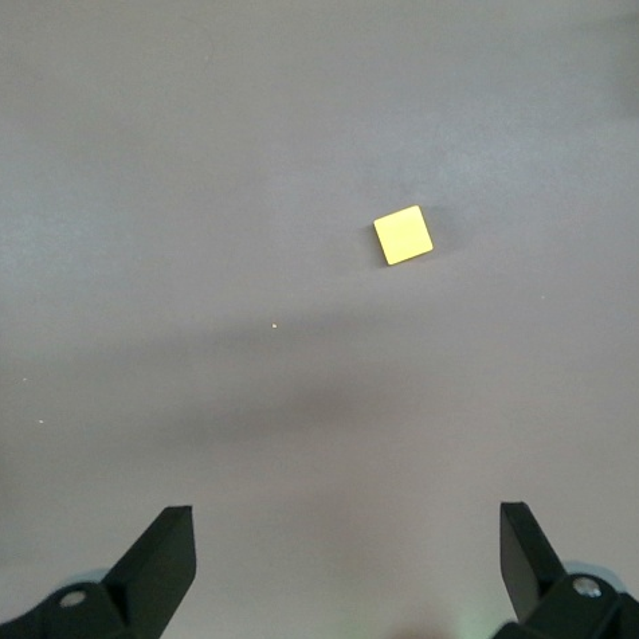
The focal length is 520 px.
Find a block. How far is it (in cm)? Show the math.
Position in the image: (404, 234)
Edge pixels: (379, 244), (426, 226)
Apparent span = sqrt((426 - 379)**2 + (244 - 226)**2) = 50 px
Real span ~ 5.2 cm
Depth = focal length * real span / apparent span = 520 * 5.2 / 50 = 54.1 cm
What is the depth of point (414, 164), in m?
0.56
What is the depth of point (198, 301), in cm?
59.7
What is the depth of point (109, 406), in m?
0.62
